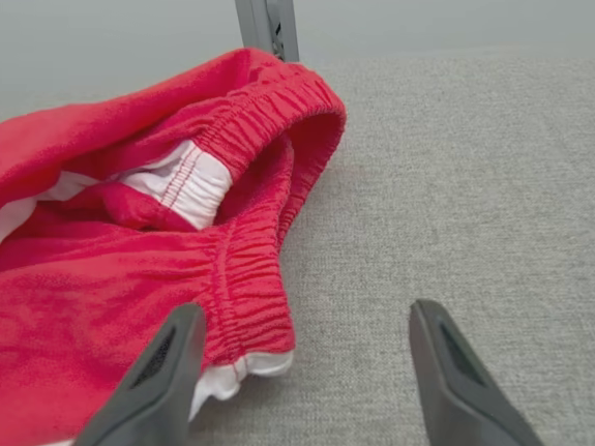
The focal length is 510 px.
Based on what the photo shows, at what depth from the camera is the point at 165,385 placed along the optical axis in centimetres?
8.0

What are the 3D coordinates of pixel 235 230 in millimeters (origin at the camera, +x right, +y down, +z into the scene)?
(-19, 2, 151)

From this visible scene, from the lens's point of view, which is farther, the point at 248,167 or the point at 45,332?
the point at 248,167

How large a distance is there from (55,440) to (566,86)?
0.285 m

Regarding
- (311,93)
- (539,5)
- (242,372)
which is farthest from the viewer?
(539,5)

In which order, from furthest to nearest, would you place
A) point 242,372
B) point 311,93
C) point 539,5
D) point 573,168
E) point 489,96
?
point 539,5 > point 489,96 > point 573,168 > point 311,93 > point 242,372

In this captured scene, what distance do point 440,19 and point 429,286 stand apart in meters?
0.531

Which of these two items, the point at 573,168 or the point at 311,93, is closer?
the point at 311,93

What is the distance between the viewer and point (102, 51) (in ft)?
2.126

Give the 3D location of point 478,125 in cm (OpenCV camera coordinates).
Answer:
(8.7, -4.6, 25.0)

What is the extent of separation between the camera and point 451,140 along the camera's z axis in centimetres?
24.1

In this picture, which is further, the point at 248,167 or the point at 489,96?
the point at 489,96

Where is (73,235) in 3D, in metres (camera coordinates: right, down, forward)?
(-0.073, 0.004, 0.166)

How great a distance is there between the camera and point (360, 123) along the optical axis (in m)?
0.263

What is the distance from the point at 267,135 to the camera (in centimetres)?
17.0

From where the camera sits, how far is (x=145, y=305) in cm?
13.7

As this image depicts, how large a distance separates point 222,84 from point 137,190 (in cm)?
5.4

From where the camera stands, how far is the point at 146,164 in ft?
0.571

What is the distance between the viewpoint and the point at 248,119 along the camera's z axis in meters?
0.170

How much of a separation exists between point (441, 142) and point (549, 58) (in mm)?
124

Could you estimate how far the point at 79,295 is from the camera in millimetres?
140

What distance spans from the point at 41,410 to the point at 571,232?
0.595 feet

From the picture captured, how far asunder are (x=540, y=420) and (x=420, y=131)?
0.154 m
